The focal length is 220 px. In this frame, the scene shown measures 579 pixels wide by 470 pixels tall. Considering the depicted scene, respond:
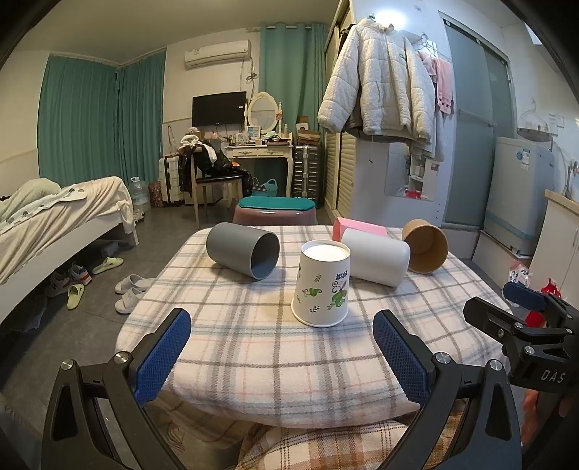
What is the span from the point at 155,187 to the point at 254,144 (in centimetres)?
144.0

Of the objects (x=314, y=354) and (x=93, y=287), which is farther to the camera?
(x=93, y=287)

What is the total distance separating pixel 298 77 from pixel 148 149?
236.9 centimetres

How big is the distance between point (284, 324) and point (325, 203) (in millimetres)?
2414

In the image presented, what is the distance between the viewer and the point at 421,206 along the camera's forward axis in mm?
1261

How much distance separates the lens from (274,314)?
261 mm

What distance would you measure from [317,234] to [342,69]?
2.970ft

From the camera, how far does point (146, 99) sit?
2.371 metres

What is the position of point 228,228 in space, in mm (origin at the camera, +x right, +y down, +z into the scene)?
(-82, -29, 338)

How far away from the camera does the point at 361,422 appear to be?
14.9cm

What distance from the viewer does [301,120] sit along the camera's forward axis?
2.398 meters

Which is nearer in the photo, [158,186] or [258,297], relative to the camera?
[258,297]

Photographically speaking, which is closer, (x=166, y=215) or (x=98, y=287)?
(x=98, y=287)

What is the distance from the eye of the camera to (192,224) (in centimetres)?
204.5

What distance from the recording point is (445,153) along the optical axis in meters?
1.095

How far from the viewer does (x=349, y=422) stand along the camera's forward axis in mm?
149

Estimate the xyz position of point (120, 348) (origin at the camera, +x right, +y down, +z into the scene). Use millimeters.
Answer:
(-184, 117, 187)

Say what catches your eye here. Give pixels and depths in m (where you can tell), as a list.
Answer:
- white cup (375,257): 0.287 m
- grey cup (244,250): 0.300 m
- bed (54,217)
- pink box (369,228)
- padded stool (275,212): 0.816 m
- brown paper cup (425,251): 0.382 m
